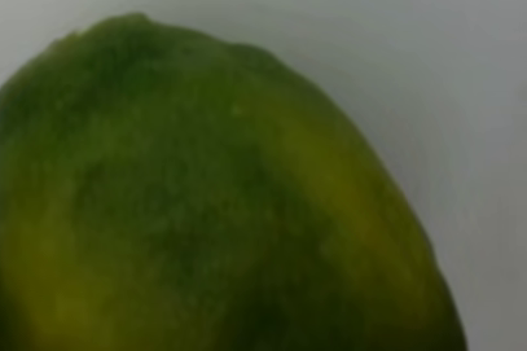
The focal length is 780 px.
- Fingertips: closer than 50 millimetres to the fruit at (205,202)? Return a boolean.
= true
